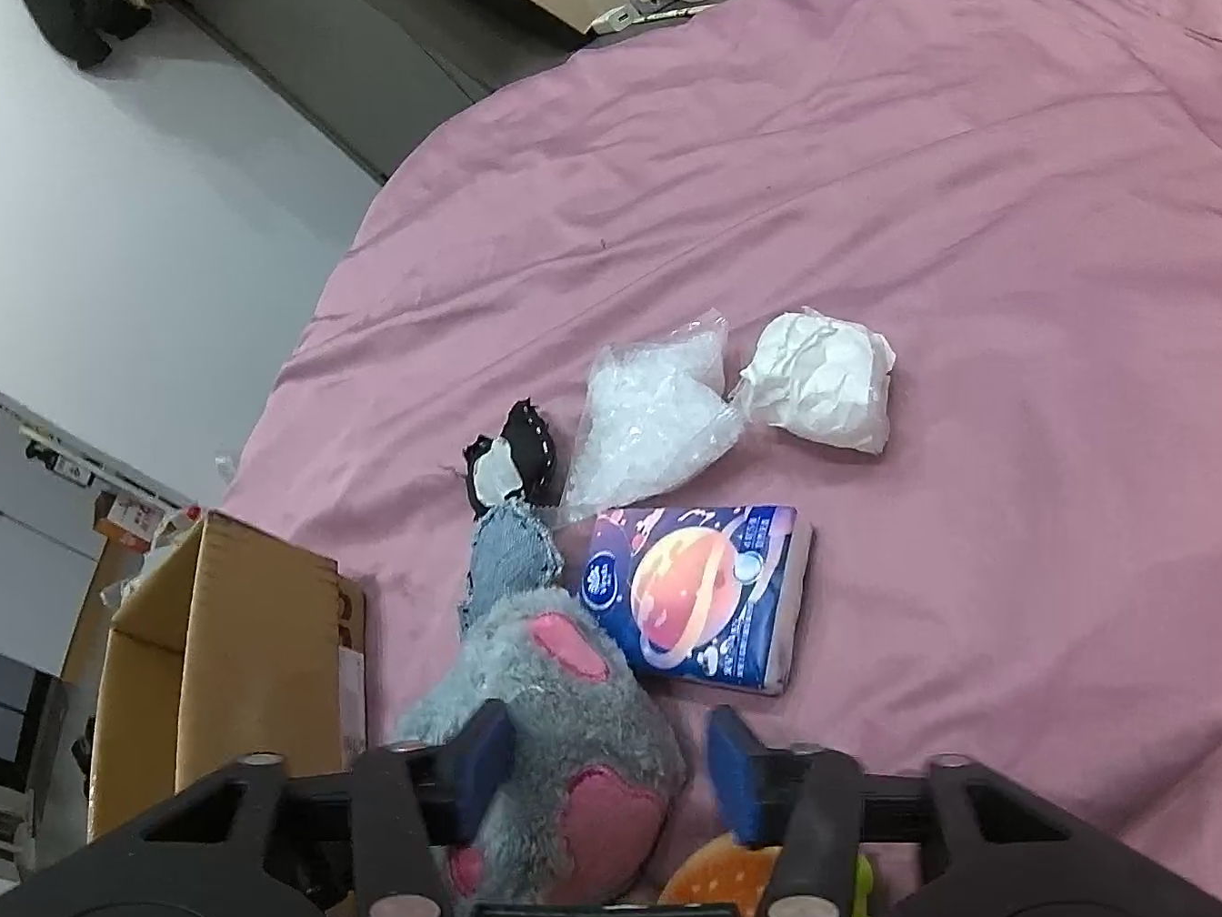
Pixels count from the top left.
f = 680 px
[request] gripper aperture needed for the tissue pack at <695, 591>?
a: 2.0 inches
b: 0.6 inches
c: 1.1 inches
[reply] a
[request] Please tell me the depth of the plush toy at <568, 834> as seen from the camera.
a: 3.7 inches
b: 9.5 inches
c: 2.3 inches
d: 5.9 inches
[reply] d
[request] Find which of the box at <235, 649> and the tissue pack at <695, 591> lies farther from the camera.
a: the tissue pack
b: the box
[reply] b
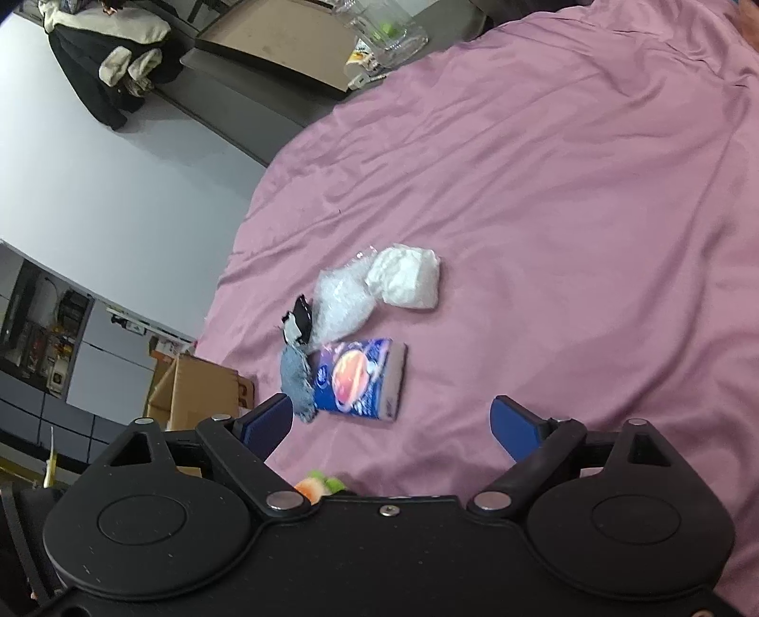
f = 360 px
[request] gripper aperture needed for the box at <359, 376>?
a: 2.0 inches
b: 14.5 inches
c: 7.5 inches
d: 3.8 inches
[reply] a
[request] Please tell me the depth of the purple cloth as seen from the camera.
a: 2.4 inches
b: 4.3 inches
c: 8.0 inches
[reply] c
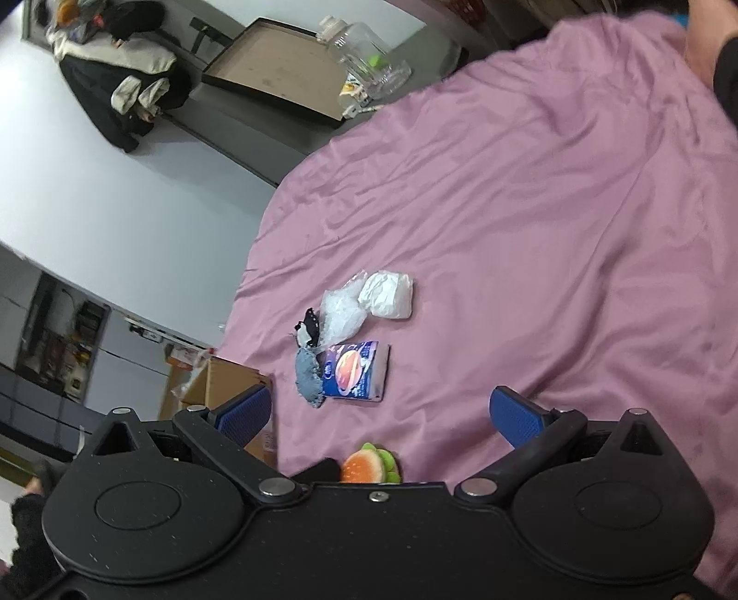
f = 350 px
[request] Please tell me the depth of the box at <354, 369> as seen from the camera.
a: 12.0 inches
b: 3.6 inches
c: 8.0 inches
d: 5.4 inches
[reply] a
